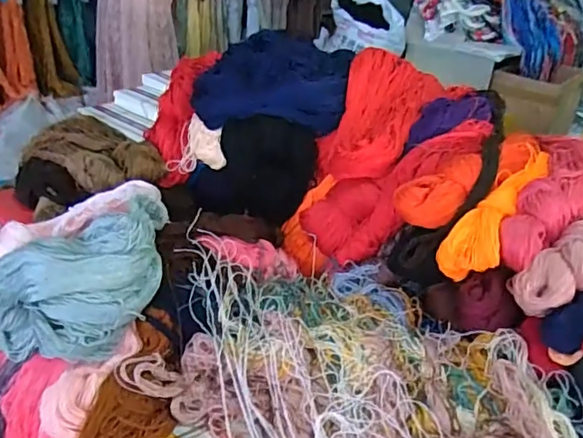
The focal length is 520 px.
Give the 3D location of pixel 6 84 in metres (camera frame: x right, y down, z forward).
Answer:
(-1.308, -0.618, 2.383)

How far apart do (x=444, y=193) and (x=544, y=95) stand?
209.5 centimetres

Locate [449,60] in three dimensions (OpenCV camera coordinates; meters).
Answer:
(0.744, -0.747, 2.449)

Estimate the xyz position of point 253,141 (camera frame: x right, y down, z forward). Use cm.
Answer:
(-6.6, -13.4, 89.8)

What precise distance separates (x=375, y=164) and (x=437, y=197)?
11.5 centimetres

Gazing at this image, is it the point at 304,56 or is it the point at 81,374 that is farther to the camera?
the point at 304,56

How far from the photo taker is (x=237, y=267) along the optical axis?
74.7cm

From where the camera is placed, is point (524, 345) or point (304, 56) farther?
point (304, 56)

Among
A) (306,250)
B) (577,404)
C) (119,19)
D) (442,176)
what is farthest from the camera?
(119,19)

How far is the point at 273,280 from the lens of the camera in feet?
2.478

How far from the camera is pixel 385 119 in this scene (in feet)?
2.685

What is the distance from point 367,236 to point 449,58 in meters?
1.972

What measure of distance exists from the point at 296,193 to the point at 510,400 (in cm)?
48.1

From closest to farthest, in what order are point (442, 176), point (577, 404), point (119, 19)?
point (577, 404) → point (442, 176) → point (119, 19)

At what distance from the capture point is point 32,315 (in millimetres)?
617

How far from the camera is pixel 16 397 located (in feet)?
2.007

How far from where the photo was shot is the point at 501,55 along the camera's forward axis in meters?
2.309

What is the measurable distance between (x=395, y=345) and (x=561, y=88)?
2.244 meters

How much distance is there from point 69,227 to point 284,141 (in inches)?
14.58

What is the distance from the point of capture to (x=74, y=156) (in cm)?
96.5

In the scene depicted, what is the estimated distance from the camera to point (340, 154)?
0.762 meters

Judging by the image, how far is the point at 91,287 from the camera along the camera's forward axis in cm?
61.0
